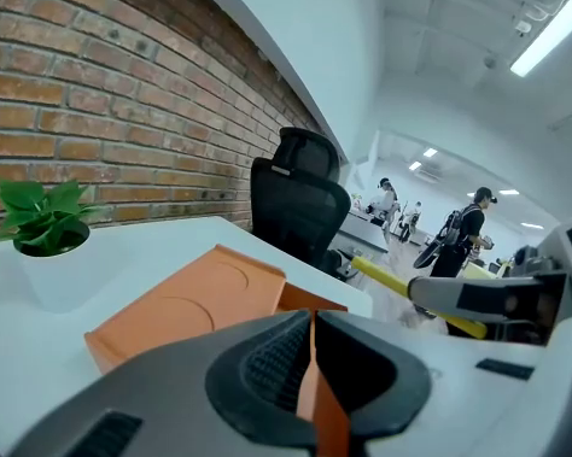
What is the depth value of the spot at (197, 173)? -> 67.9 centimeters
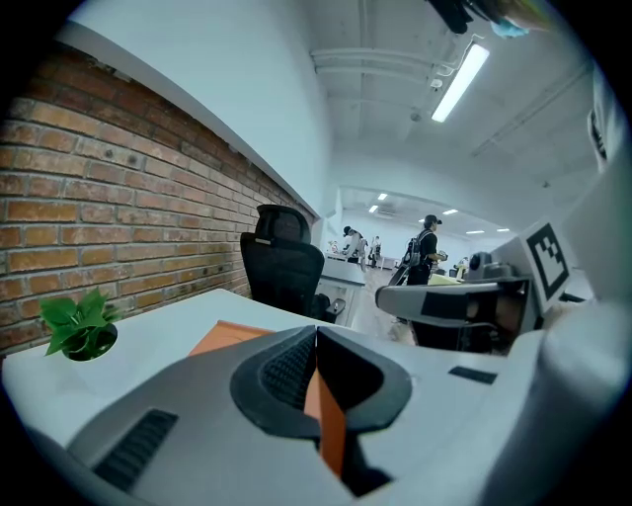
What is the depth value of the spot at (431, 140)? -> 215.7 centimeters
